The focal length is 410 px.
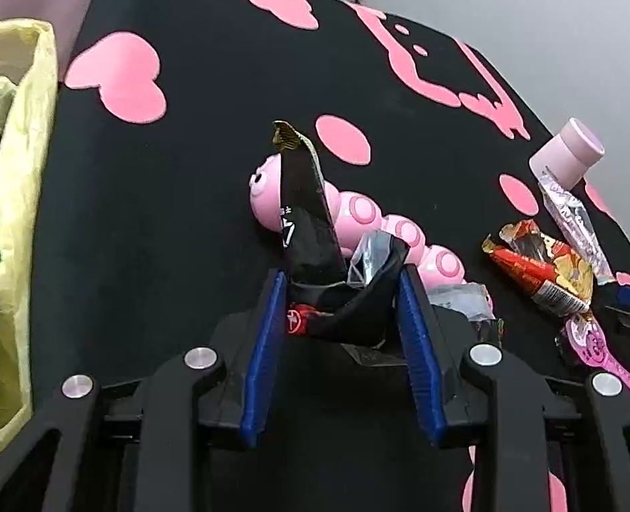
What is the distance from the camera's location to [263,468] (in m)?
0.133

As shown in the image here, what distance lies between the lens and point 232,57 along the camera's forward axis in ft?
0.859

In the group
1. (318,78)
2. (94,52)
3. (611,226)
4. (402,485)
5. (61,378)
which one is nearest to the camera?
(61,378)

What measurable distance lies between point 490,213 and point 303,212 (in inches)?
7.85

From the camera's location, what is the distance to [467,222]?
263 millimetres

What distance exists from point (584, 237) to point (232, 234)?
0.286 meters

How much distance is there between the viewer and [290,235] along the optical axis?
133 millimetres

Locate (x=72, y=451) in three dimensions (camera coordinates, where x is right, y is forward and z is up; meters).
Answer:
(-0.041, 0.057, -0.036)

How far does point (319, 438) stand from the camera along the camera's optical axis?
146 millimetres

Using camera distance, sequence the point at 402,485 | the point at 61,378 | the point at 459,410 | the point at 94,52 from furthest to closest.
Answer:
the point at 94,52
the point at 402,485
the point at 61,378
the point at 459,410

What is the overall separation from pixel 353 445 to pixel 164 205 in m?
0.129

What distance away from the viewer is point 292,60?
291 mm

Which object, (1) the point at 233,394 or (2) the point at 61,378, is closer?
(1) the point at 233,394

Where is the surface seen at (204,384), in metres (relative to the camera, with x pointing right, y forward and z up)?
(-0.022, 0.078, -0.026)

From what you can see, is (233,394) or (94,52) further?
(94,52)

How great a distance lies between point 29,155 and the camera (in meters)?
0.159

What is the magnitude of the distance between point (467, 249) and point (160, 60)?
0.751 feet

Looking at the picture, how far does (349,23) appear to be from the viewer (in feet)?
1.261

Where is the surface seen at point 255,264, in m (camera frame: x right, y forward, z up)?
(-0.026, 0.180, -0.004)

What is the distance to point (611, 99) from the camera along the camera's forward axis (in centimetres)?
65.2

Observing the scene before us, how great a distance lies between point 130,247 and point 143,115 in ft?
0.269

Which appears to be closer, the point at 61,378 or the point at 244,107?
the point at 61,378

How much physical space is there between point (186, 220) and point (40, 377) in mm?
94
